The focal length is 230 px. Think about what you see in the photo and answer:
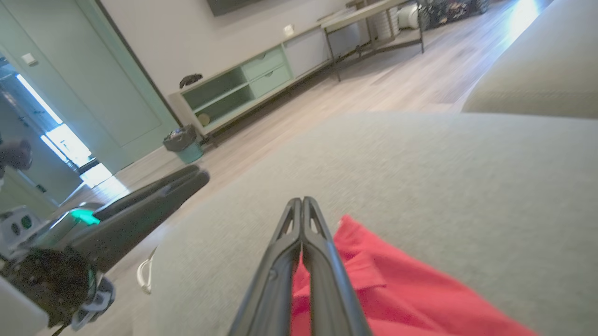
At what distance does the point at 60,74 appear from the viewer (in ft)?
6.923

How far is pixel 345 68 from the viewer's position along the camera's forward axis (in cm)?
245.2

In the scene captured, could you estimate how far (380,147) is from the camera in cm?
31.4

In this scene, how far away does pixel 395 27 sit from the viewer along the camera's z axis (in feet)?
9.328

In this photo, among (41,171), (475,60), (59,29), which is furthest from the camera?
(41,171)

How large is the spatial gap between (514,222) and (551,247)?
2.6cm

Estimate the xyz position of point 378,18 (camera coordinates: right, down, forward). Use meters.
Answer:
(0.916, -1.949, 2.616)

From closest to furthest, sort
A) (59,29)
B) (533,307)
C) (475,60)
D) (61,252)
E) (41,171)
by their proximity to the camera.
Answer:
(533,307) < (61,252) < (475,60) < (59,29) < (41,171)

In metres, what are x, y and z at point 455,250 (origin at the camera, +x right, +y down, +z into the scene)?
(0.111, 0.046, 0.162)

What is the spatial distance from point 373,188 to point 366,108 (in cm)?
131.4

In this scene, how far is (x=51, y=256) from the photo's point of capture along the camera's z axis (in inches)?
5.51

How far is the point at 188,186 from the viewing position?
0.643 ft

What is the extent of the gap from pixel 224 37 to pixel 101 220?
2.483m

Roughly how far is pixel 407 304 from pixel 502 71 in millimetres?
530

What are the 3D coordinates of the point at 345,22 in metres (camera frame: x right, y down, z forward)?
(0.366, -1.325, 1.827)

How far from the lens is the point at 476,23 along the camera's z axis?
2069 millimetres

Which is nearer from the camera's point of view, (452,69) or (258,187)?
(258,187)

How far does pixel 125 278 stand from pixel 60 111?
237.9cm

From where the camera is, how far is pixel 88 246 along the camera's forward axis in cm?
15.2

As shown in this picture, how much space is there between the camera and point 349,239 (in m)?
0.162

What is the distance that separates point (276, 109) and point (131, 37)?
132.1 cm

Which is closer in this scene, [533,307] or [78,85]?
[533,307]
